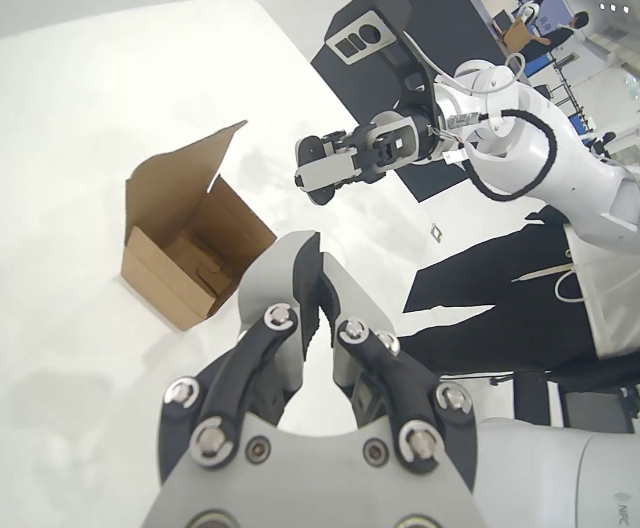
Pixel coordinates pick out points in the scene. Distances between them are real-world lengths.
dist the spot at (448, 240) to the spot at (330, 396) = 85 inches
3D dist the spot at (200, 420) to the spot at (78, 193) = 12 inches
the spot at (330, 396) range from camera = 14 inches
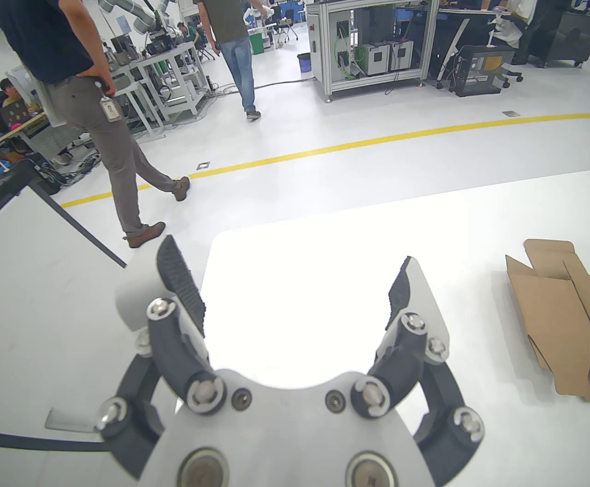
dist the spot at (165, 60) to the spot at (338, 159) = 117 inches
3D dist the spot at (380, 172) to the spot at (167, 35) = 127 inches
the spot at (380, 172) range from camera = 63 inches
